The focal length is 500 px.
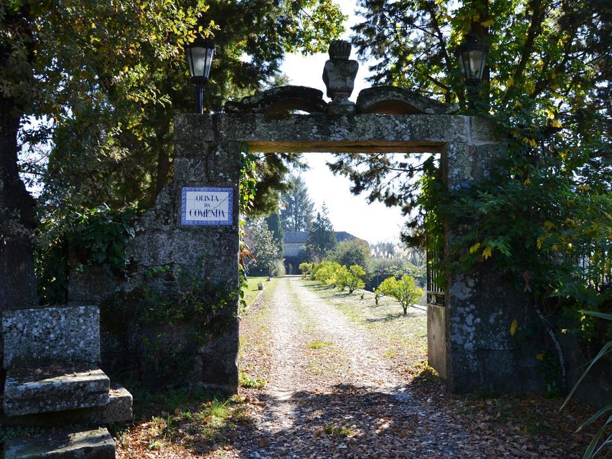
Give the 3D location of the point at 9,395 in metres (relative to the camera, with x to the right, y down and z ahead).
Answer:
(-1.99, 1.11, 3.34)

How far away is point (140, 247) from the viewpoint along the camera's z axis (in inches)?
221

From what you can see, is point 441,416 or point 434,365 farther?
point 434,365

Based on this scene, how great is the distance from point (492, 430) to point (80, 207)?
14.8 feet

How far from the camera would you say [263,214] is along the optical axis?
435 inches

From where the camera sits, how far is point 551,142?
5861 mm

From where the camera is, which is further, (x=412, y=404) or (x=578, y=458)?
(x=412, y=404)

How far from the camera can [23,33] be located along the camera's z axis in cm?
450

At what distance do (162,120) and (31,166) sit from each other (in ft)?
13.6

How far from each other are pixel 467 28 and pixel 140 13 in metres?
5.05

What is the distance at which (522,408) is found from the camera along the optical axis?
5.07 metres

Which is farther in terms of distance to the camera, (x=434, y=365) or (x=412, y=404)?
(x=434, y=365)

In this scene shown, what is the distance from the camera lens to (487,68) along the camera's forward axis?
26.4 feet

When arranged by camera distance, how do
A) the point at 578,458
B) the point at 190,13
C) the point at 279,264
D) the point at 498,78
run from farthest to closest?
the point at 279,264
the point at 498,78
the point at 190,13
the point at 578,458

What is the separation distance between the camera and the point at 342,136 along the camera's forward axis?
5.86 m

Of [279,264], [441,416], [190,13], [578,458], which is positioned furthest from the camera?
[279,264]

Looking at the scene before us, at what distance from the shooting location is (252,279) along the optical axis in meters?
36.2

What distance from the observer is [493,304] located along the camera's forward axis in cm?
576

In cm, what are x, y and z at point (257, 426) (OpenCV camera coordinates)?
(-47, 190, 484)

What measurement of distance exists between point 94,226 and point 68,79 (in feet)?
5.01

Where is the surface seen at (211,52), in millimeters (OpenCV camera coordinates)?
(-1105, -2073, 5880)

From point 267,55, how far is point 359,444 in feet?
25.8

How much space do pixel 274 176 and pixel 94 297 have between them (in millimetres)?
5429
